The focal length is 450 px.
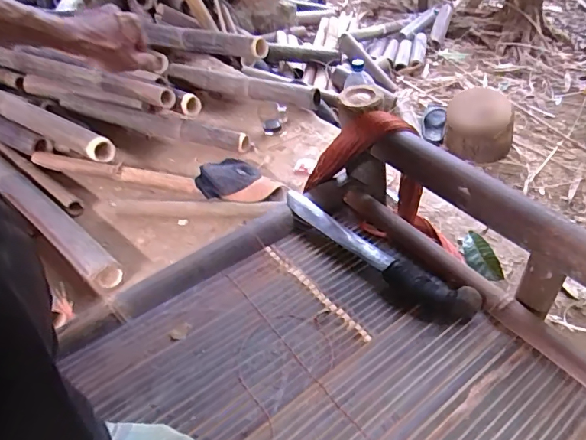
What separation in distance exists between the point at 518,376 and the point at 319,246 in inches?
13.72

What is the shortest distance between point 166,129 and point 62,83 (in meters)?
0.374

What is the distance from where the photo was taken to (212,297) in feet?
2.187

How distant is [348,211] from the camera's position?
0.778 meters

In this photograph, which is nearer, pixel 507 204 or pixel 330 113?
pixel 507 204

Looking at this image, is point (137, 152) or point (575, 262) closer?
point (575, 262)

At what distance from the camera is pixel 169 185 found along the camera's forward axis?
1.402 meters

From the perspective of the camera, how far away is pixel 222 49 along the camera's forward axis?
158.2 centimetres

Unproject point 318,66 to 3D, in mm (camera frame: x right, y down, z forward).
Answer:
(127, -665, 2077)

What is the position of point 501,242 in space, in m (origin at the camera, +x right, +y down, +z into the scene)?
(0.534, 0.057, 1.084)

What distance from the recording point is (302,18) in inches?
102.71

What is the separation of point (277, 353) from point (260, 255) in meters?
0.176

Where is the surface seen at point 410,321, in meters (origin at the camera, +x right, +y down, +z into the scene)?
(0.160, 0.137, 0.587)

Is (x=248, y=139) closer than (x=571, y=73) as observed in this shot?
Yes

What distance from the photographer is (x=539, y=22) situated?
2229 millimetres

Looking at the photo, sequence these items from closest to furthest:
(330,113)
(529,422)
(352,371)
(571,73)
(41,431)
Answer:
1. (41,431)
2. (529,422)
3. (352,371)
4. (330,113)
5. (571,73)

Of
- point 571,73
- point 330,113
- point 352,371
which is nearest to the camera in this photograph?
point 352,371

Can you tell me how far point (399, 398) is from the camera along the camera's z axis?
50.5cm

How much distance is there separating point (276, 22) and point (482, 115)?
1186 millimetres

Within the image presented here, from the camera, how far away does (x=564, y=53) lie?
2217mm

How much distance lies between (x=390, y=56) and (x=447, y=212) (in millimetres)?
1411

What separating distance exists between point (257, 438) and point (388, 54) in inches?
87.11

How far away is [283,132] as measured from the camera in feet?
5.146
